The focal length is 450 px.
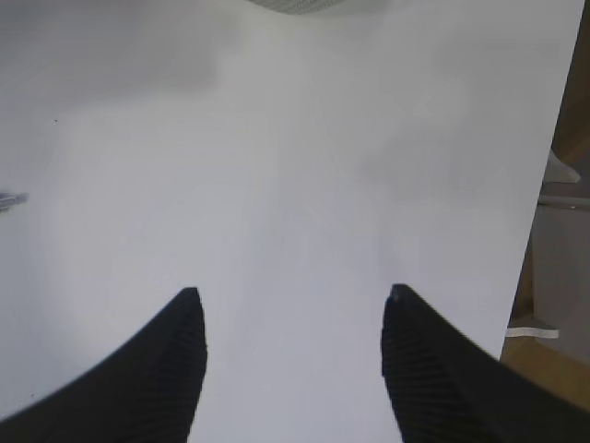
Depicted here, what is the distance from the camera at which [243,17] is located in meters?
0.32

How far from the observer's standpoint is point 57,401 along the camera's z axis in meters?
0.07

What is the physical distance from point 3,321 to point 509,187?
1.371ft

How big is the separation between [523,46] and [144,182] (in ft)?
1.17

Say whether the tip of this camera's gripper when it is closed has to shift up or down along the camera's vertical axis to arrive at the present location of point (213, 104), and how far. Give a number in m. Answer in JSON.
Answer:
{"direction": "up", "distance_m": 0.095}

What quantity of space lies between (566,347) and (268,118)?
1556 millimetres

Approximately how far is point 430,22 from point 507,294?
0.862 feet

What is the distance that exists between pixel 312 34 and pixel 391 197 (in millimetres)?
144

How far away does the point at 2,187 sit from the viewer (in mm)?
277

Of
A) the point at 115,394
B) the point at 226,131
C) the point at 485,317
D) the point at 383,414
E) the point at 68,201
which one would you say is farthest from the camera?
the point at 485,317

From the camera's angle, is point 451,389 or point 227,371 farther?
point 227,371

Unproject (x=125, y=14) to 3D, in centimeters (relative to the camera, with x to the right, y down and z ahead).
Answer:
(-11.0, -12.2, 29.4)

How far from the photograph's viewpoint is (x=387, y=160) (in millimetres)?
375

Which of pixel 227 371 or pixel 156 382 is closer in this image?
pixel 156 382

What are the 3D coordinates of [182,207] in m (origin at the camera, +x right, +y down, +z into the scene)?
(-0.080, 0.002, 0.317)

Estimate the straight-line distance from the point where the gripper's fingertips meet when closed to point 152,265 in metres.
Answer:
0.22

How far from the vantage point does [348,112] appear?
35.7 cm

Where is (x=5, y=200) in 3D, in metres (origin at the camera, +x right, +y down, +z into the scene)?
(-0.176, -0.002, 0.276)

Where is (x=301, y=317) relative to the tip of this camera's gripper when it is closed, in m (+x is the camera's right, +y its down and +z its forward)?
(0.005, 0.065, 0.237)

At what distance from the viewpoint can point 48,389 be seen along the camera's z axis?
29.5cm

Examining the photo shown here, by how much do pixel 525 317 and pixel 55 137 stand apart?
5.482ft

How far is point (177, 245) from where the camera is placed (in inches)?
12.51

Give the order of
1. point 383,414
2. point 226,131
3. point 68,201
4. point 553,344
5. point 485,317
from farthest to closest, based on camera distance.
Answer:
point 553,344 → point 485,317 → point 383,414 → point 226,131 → point 68,201

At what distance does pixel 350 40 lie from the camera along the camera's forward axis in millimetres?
353

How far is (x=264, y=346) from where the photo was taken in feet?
1.14

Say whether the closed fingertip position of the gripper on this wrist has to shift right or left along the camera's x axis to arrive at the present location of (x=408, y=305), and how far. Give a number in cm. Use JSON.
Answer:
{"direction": "right", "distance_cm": 2.7}

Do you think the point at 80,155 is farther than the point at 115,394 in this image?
Yes
